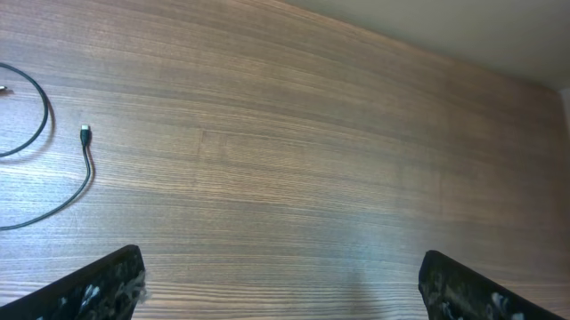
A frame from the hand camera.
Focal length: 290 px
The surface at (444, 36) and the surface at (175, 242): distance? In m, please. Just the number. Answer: 0.684
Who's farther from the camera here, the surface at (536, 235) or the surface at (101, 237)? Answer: surface at (536, 235)
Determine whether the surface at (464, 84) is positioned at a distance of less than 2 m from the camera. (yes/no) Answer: Yes
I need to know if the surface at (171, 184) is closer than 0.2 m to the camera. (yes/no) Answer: No
